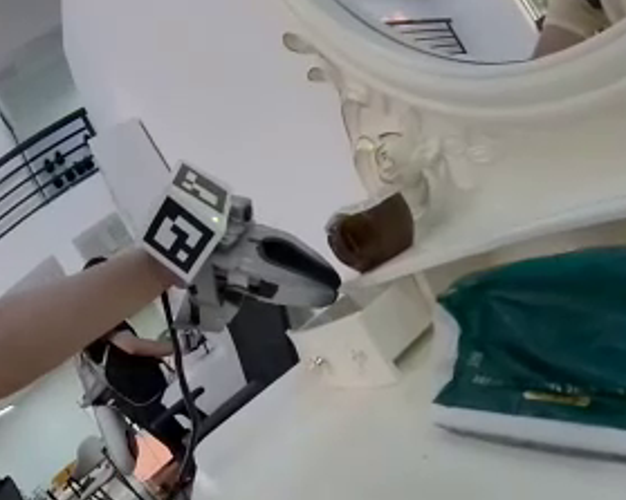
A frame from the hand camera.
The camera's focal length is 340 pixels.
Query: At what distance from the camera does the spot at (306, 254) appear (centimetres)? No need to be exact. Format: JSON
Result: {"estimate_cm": 38}
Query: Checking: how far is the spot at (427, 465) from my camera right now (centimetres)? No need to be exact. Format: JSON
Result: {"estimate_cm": 16}
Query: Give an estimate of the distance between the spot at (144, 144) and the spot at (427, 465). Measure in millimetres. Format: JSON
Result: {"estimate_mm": 1789}
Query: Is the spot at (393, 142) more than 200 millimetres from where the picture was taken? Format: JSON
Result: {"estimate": true}
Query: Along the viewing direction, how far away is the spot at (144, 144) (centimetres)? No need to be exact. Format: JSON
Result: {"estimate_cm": 161}
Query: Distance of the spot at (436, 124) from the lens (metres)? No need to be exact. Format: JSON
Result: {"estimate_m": 0.36}
